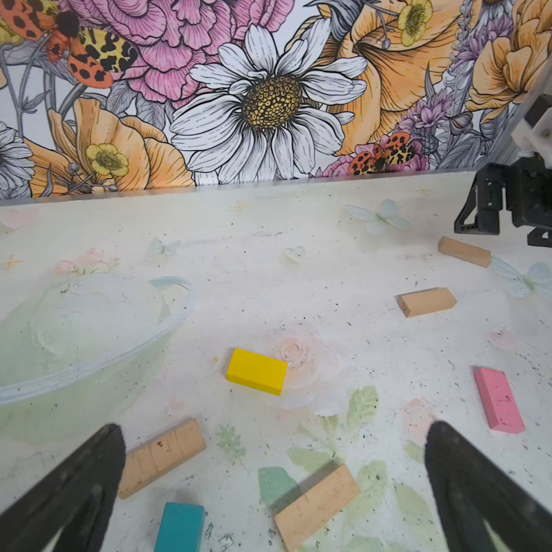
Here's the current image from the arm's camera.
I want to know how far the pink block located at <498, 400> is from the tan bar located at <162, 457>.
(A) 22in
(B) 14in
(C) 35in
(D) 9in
B
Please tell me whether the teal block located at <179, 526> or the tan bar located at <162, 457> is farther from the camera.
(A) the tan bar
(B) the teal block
A
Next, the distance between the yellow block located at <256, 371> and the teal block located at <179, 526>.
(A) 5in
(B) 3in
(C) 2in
A
